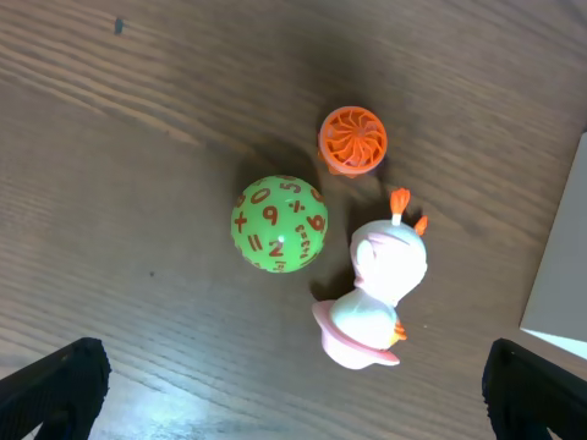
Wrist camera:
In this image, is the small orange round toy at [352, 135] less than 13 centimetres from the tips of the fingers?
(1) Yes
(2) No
2
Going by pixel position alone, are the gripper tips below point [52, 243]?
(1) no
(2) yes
2
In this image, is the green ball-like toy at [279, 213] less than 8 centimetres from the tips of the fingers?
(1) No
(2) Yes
1
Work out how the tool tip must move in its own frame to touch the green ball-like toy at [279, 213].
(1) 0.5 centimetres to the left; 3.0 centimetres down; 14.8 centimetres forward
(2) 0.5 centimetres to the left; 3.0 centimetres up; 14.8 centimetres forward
1
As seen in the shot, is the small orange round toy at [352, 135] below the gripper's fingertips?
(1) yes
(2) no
2
